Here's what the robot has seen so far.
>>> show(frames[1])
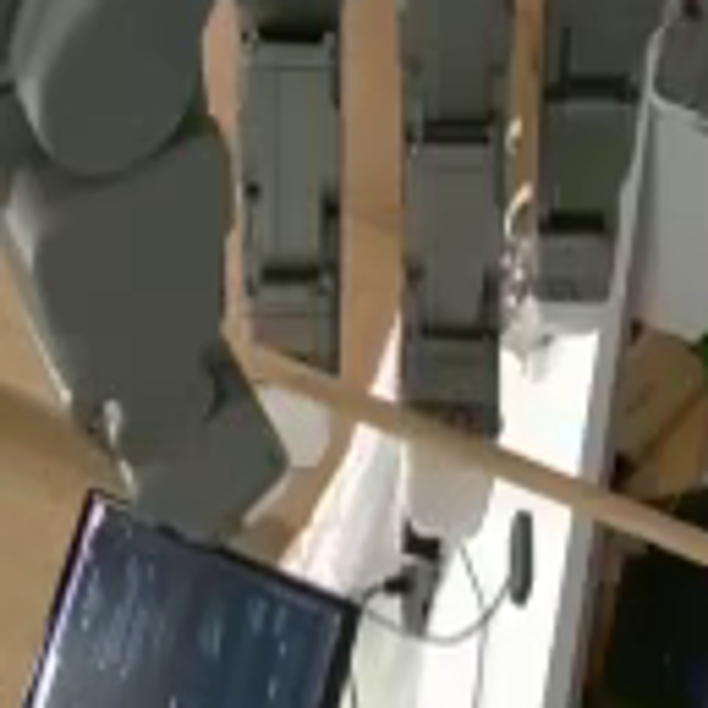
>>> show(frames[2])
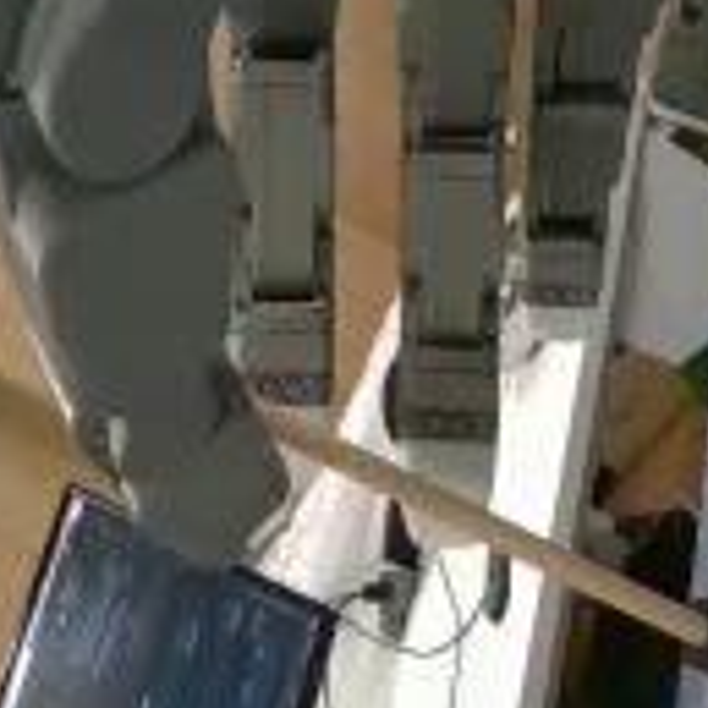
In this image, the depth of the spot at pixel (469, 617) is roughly 65.7 centimetres.
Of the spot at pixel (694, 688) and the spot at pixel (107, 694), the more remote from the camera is the spot at pixel (107, 694).
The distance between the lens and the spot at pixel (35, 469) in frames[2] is 252.4 centimetres.
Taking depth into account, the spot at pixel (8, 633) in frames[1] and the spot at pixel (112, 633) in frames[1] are 181.0 centimetres apart.
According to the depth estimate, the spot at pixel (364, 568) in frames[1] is 95.6 centimetres from the camera.
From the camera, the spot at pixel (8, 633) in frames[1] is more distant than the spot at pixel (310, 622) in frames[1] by 156.2 centimetres.
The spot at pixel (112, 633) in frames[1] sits 84.4 centimetres from the camera.
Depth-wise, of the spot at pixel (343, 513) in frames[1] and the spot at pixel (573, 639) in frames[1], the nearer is the spot at pixel (573, 639) in frames[1].
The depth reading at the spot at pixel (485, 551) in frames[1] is 73.3 centimetres.
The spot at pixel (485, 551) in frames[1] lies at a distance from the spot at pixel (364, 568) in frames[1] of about 25.8 centimetres.
